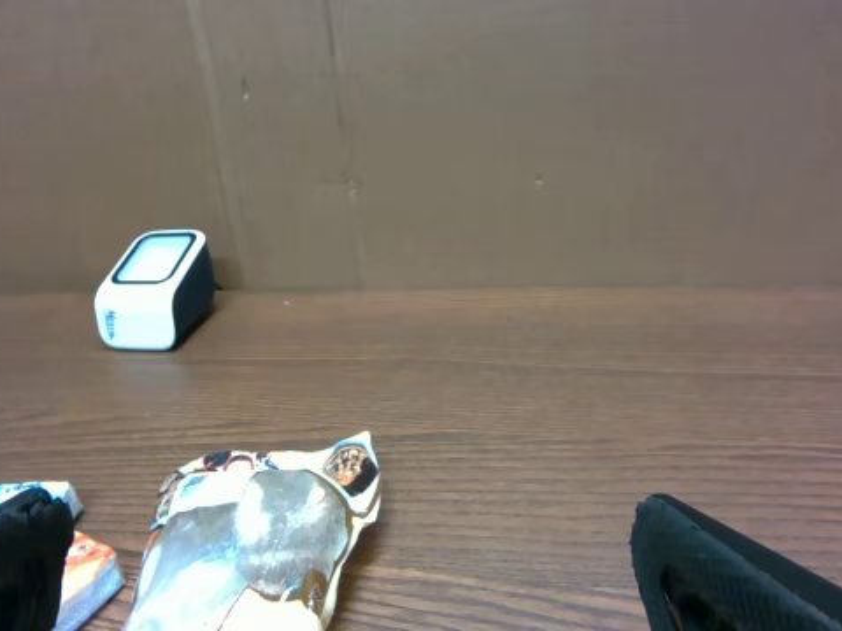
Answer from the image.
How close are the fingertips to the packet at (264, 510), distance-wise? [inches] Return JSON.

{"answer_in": 8.9}

